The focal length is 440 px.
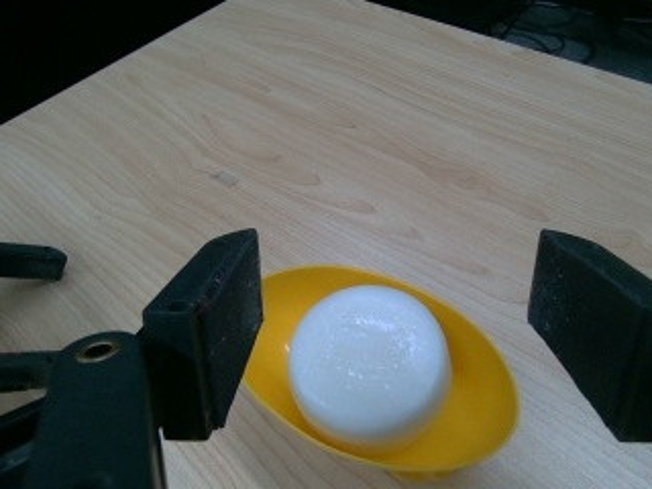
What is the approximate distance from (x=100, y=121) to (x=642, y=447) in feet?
1.470

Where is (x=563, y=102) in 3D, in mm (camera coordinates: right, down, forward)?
(187, -112, 333)

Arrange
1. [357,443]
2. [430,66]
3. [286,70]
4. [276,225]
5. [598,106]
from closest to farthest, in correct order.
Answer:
1. [357,443]
2. [276,225]
3. [598,106]
4. [430,66]
5. [286,70]

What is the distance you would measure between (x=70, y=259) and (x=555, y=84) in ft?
1.271

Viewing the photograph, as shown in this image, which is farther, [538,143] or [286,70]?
[286,70]

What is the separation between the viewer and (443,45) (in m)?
0.403

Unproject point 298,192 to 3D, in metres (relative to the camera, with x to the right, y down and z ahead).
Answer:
(-0.019, -0.037, 0.316)

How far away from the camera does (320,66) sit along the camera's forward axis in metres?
0.409

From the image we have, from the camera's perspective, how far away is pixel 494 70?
370 mm

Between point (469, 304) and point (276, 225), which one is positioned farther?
point (276, 225)

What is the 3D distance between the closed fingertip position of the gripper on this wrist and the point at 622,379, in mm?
55

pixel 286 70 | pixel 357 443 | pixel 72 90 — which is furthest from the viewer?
pixel 72 90

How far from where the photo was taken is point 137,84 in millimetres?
431

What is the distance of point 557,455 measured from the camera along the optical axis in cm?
19.3

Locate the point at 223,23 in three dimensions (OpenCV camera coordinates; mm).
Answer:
(-109, -238, 484)

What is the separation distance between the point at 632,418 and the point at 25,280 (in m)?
0.341

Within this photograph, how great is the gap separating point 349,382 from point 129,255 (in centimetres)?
20.1

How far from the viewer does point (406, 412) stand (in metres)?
0.156

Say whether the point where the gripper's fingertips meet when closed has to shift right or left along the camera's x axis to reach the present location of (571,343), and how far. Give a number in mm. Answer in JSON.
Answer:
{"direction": "right", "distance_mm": 31}

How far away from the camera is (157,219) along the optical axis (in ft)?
1.052

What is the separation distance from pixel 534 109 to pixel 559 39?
1410 millimetres

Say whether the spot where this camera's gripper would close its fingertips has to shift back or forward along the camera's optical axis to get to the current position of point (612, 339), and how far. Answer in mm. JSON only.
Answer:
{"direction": "back", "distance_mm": 39}

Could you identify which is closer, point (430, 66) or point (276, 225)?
point (276, 225)

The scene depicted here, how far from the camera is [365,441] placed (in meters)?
0.158

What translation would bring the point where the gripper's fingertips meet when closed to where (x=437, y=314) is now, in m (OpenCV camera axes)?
(0.031, 0.024, 0.077)

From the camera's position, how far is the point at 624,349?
6.9 centimetres

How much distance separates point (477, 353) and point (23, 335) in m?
0.264
